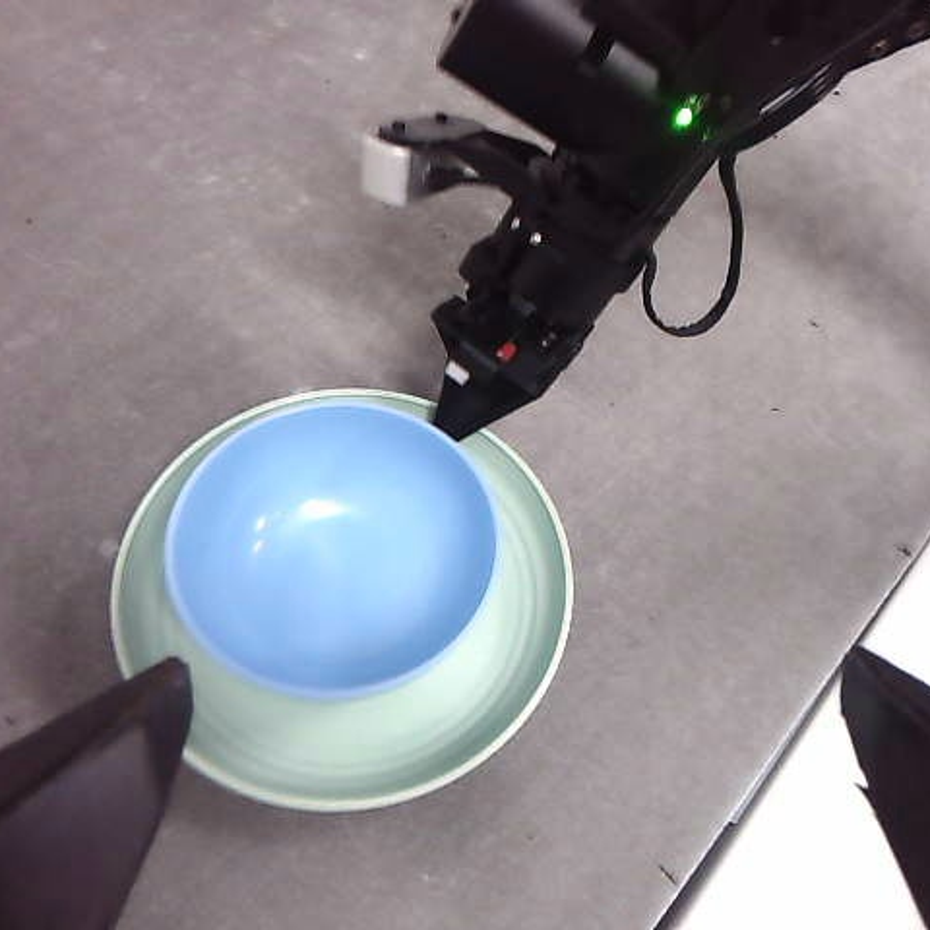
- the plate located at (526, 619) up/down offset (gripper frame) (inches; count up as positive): -5
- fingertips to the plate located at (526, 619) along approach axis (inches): 10
